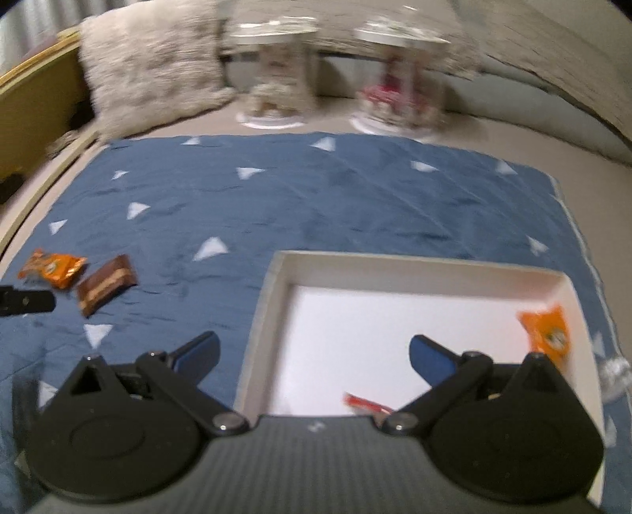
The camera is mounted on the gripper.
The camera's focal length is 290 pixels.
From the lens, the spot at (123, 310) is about 29.3 cm away.
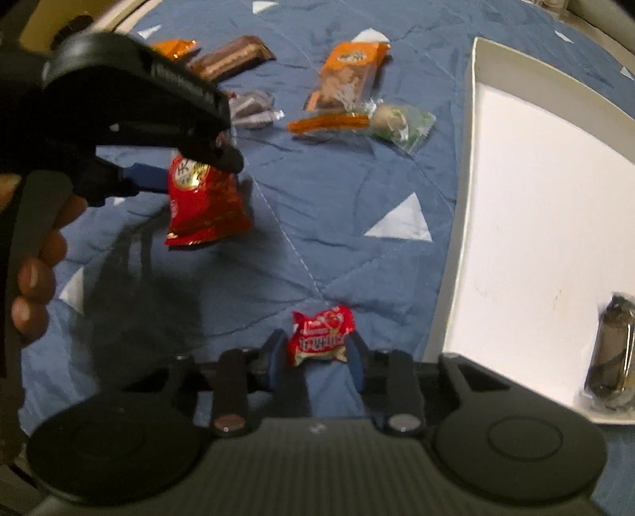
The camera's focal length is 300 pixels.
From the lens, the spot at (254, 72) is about 24.1 cm away.
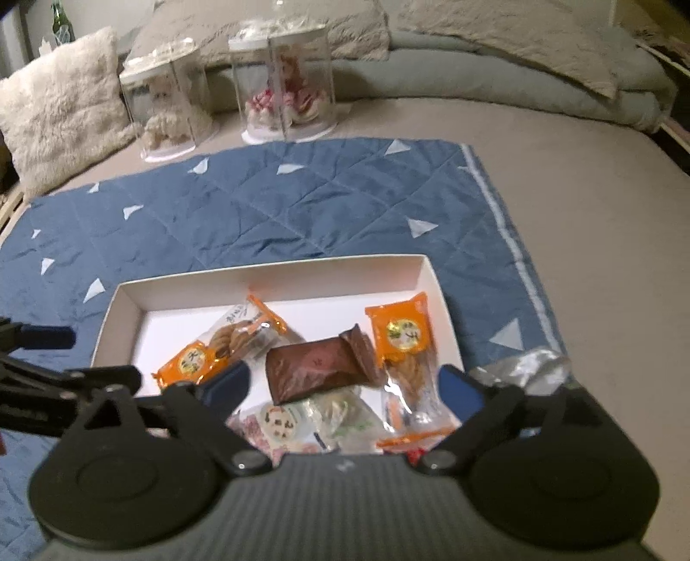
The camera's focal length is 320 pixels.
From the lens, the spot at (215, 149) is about 58.2 cm away.
